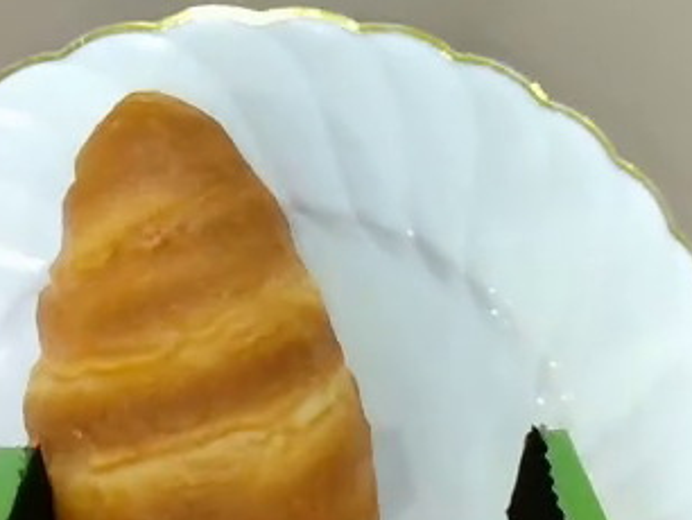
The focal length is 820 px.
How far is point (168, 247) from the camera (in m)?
0.14
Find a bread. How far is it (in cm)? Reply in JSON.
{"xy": [195, 414], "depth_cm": 13.0}
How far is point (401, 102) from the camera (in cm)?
15.6
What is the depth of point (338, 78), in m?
0.16
